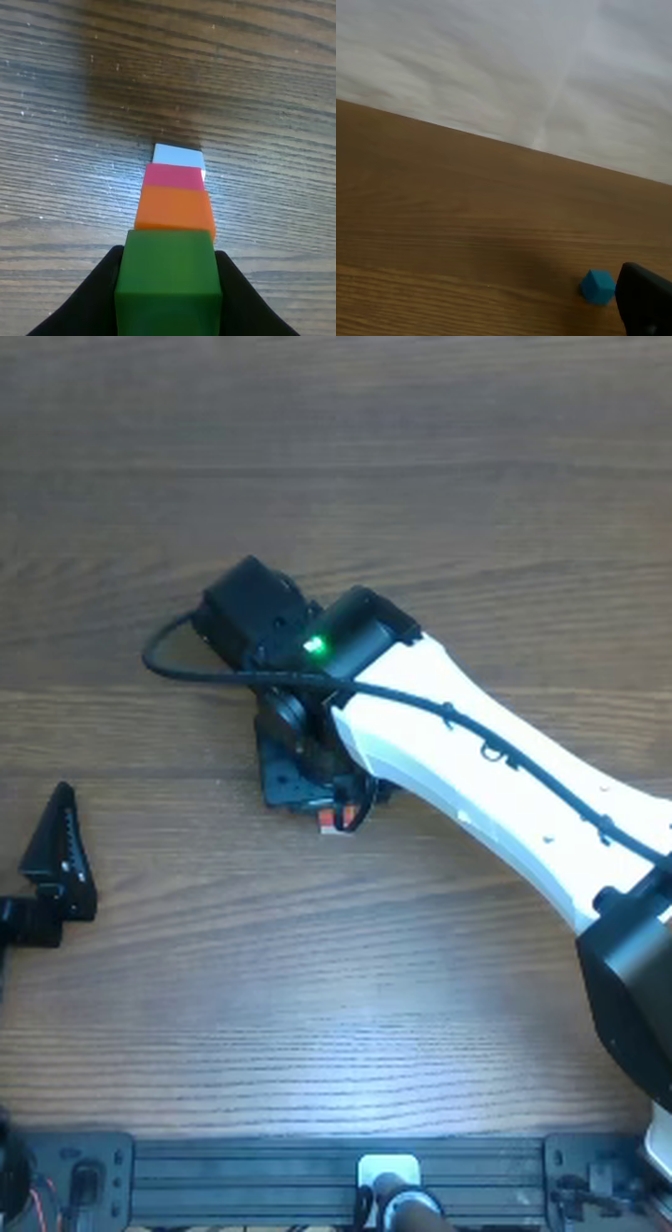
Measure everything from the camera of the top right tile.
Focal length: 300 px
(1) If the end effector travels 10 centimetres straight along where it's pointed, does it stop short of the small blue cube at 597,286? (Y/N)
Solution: Y
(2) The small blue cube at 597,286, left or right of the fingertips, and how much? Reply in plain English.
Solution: Relative to the jaws, the side-to-side position of the small blue cube at 597,286 is 0.133 metres right.
